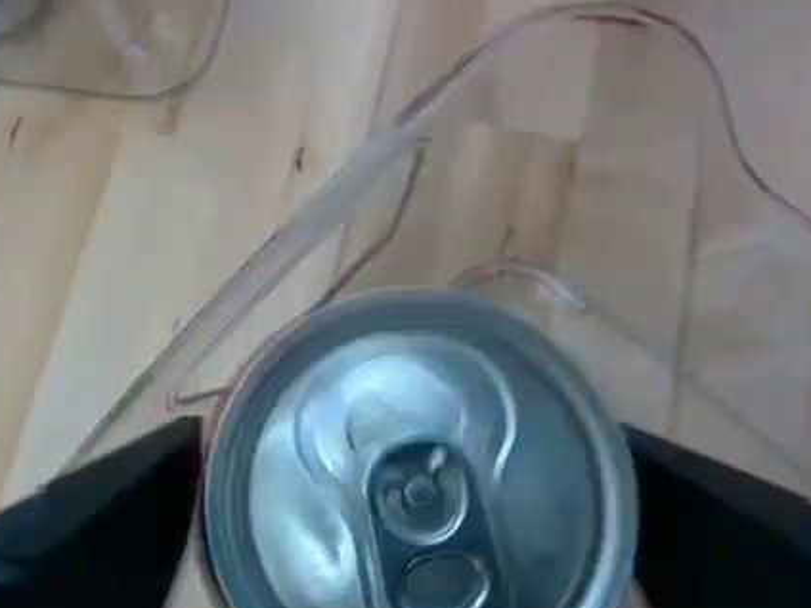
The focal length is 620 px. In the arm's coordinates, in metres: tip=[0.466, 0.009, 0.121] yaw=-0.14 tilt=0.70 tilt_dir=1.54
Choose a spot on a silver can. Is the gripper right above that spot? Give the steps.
Silver can: at (419, 509)
Spot straight below the gripper: (403, 451)
Offset right in the picture ≈ 0.002 m
Offset up in the picture ≈ -0.012 m
Picture right, in the arm's axes = (cos(yaw), sin(yaw)) = (cos(-0.14), sin(-0.14)) = (0.990, -0.140)
Picture up, in the arm's axes = (-sin(yaw), cos(yaw)) = (0.140, 0.990)
Move = offset right * picture right + offset up * picture up = 0.002 * (0.990, -0.140) + (-0.012) * (0.140, 0.990) = (0.000, -0.012) m
Target = tip + move = (0.466, 0.009) + (0.000, -0.012) = (0.466, -0.003) m
Length of the move = sqrt(0.000^2 + (-0.012)^2) = 0.012 m
Lined up (within 0.02 m)? 0.012 < 0.02, so yes
